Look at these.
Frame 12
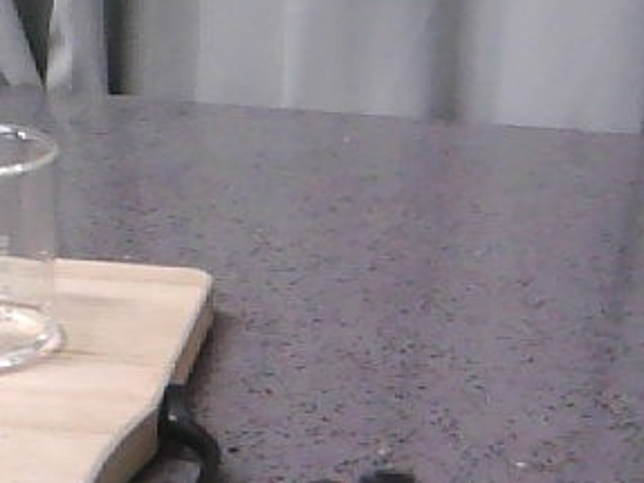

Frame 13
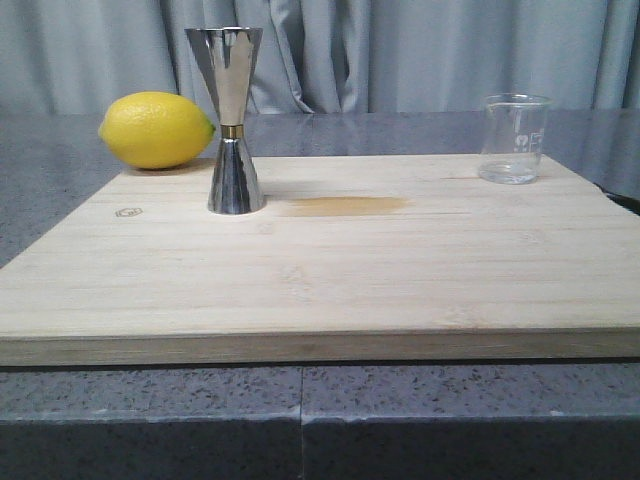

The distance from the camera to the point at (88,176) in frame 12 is 55.6 cm.
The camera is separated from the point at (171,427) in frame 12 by 30.8 cm.
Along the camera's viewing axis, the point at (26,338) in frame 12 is 32.7 cm out.
